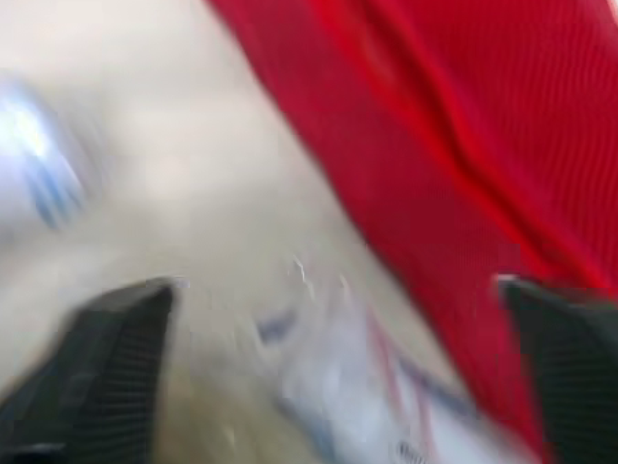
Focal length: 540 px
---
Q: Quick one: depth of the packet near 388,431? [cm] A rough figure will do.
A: ~11 cm.
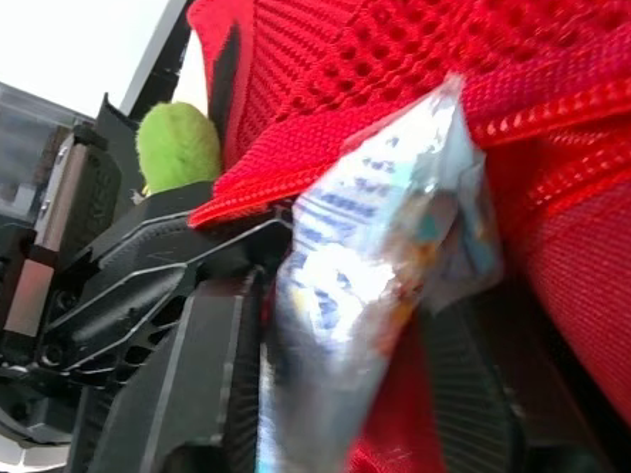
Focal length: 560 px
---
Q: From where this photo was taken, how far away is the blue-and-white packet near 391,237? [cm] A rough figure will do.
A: ~7 cm.
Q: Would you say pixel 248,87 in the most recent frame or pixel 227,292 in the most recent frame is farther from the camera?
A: Pixel 248,87 in the most recent frame.
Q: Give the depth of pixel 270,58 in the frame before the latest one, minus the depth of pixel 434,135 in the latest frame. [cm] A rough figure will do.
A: 11 cm.
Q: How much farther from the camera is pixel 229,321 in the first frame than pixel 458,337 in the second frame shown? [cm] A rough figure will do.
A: 6 cm.
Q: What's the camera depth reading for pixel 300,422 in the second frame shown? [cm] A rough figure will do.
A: ~8 cm.
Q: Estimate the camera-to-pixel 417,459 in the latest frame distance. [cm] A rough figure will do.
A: ~9 cm.
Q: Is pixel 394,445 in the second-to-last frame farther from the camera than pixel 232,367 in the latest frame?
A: Yes.
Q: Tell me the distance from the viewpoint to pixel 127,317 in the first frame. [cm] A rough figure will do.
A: ~7 cm.
